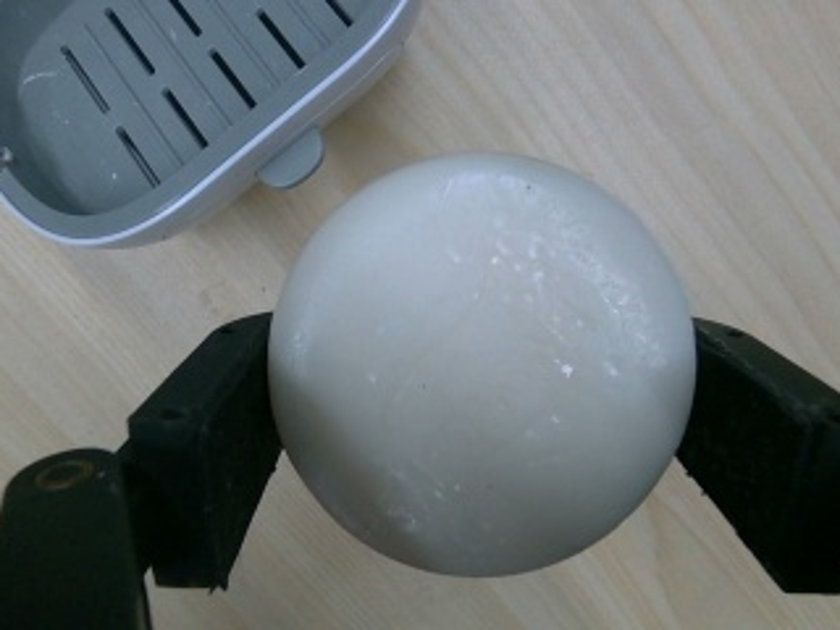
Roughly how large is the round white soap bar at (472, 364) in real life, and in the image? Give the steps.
Physical span ≈ 5.8 cm
Edges: (271, 364), (694, 364)
Span in pixels = 694 − 271 = 423 px
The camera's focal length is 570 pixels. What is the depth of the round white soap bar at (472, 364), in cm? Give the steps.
Depth = focal length × physical span / span in pixels = 570 × 5.8 / 423 = 7.8 cm
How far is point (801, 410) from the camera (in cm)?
6.6
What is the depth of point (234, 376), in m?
0.075
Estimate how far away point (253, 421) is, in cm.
8.0
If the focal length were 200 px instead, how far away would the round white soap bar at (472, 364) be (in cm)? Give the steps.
Depth = focal length × physical span / span in pixels = 200 × 5.8 / 423 = 2.7 cm
